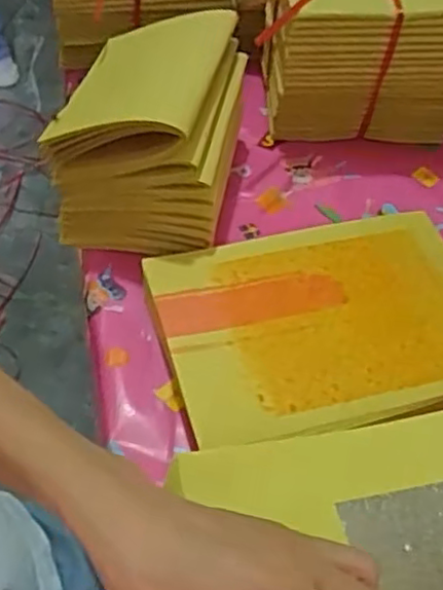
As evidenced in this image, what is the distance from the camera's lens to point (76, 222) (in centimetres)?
52.5

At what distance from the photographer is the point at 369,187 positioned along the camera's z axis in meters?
0.600

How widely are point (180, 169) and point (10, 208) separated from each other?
1214mm

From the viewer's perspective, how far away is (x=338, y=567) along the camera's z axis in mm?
300

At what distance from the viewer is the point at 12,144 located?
65.98 inches

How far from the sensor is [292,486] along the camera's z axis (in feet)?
1.188

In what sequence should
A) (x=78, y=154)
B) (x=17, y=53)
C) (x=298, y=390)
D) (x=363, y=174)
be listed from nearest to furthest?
(x=298, y=390) → (x=78, y=154) → (x=363, y=174) → (x=17, y=53)

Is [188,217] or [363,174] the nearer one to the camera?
[188,217]

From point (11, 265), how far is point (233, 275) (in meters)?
1.026

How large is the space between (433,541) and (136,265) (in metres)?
0.288

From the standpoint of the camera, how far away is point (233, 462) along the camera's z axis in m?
0.367

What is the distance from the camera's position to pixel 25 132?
171.8 centimetres

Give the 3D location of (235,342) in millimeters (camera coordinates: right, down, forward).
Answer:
(9, 32, 462)

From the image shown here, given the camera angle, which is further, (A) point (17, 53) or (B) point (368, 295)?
(A) point (17, 53)

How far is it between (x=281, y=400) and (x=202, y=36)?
28.7cm

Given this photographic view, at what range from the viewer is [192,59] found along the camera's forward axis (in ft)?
1.722

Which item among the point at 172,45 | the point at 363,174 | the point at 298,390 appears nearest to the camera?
the point at 298,390

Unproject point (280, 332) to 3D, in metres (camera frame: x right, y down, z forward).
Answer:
(0.039, 0.026, 0.471)

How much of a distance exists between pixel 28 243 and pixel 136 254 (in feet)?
3.520

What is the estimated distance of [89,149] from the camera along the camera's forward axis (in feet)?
1.596

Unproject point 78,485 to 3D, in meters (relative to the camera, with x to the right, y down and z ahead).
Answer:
(-0.061, 0.081, 0.291)

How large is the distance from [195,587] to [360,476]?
13.2 centimetres

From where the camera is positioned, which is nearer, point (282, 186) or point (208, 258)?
point (208, 258)
